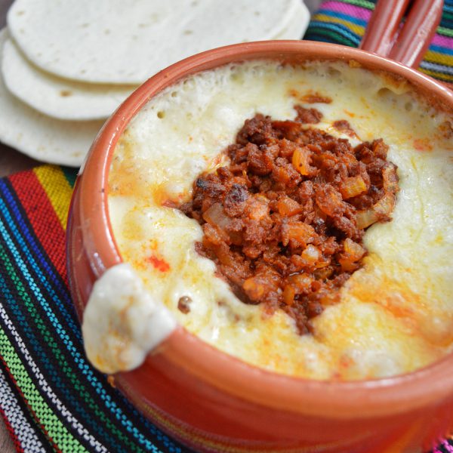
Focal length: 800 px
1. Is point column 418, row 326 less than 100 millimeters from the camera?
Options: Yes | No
No
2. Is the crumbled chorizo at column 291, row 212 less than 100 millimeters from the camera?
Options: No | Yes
No
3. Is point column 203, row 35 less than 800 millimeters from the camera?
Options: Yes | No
Yes
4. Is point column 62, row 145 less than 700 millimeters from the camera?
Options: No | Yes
Yes
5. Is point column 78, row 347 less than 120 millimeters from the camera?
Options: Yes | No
No
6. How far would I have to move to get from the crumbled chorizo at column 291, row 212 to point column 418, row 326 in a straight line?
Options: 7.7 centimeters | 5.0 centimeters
5.0 centimeters
